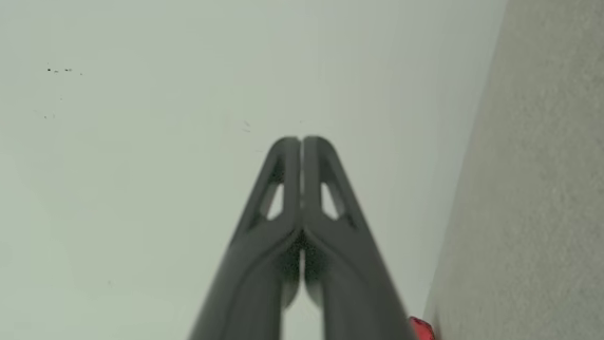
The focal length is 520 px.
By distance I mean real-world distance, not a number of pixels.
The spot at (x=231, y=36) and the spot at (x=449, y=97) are 25.7 centimeters apart.
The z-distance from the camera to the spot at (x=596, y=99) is 23.1 centimeters.
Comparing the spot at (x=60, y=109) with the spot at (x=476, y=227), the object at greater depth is the spot at (x=60, y=109).
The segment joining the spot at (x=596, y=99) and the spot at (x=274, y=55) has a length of 37.8 centimeters.
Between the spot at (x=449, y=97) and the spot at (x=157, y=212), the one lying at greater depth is the spot at (x=157, y=212).
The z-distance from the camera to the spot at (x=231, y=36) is 54.7 centimeters.
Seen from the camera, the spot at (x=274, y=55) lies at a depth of 55.8 centimeters.
